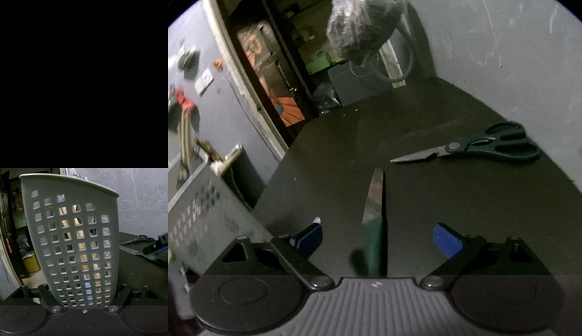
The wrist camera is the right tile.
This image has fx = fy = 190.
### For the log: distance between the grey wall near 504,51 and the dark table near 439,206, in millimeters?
247mm

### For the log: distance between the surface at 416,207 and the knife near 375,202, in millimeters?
50mm

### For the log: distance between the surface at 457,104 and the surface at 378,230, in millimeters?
304mm

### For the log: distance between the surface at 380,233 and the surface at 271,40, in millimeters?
1862mm

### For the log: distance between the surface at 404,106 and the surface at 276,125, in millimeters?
857mm

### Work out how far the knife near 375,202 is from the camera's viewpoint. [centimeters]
22.4cm

